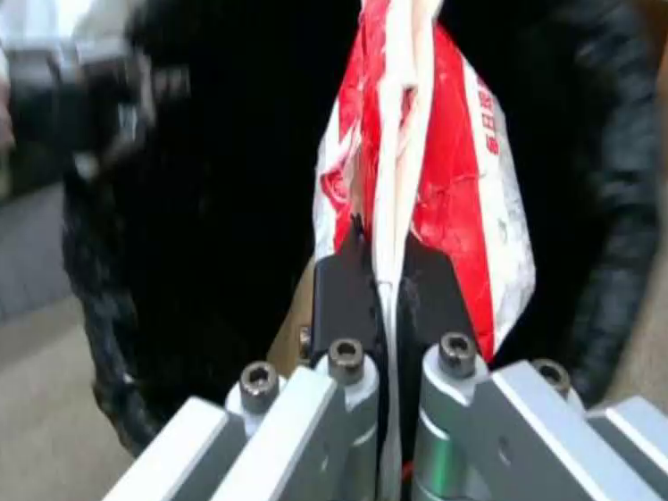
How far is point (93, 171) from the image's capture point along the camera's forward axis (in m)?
0.200

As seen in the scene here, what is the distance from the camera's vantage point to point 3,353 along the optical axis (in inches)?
28.00

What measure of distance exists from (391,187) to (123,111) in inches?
5.90

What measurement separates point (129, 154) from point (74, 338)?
0.632 meters

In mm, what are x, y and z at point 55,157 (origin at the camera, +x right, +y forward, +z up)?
(-119, 186, 30)

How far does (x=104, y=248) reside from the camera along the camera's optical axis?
0.218 m

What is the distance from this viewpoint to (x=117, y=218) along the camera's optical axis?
0.725ft

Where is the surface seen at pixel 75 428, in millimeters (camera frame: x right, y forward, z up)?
(-356, 596, -183)

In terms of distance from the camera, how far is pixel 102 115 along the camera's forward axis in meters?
0.196

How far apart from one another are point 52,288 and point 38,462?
0.291 meters

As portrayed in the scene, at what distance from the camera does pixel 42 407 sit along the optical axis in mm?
626

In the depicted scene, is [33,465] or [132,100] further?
[33,465]

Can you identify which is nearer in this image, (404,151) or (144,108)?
(404,151)

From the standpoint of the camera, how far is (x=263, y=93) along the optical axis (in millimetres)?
278

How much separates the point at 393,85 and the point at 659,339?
26.25 inches

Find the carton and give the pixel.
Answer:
(430,159)

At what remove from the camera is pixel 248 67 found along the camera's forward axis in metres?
0.268

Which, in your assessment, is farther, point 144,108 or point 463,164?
point 144,108
